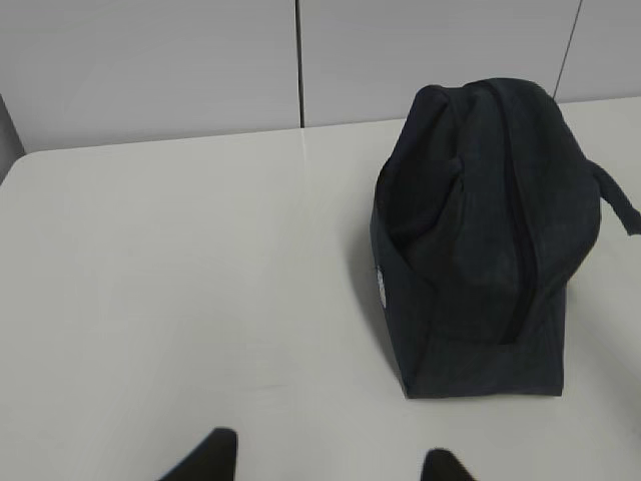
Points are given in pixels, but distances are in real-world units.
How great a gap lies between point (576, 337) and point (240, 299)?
0.904 feet

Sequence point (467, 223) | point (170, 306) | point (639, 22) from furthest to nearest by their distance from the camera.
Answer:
point (639, 22) > point (170, 306) > point (467, 223)

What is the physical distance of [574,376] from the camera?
369 mm

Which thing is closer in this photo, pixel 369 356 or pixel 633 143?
pixel 369 356

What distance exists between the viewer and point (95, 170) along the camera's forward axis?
57.4cm

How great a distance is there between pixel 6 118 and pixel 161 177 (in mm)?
230

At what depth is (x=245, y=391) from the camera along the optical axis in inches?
14.69

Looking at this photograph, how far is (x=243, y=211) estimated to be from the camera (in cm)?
51.3

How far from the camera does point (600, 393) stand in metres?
0.358

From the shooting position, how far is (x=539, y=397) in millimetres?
358

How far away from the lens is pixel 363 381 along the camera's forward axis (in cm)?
37.4

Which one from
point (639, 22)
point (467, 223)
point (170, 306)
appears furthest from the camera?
point (639, 22)

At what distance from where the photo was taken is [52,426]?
36.2 centimetres

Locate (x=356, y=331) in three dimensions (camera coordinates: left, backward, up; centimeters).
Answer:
(-2.9, -40.4, -8.7)

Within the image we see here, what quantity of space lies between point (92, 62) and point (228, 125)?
0.168 meters

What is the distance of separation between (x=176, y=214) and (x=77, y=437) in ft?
0.750

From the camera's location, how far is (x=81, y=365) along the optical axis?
397 mm

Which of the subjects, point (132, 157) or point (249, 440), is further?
point (132, 157)

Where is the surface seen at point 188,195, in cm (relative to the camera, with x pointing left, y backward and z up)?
(14.3, -53.6, 3.1)

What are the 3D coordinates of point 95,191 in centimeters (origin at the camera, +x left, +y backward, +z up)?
(24.8, -54.7, 3.6)

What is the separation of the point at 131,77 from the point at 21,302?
0.916 feet

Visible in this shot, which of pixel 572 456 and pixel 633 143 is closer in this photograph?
pixel 572 456
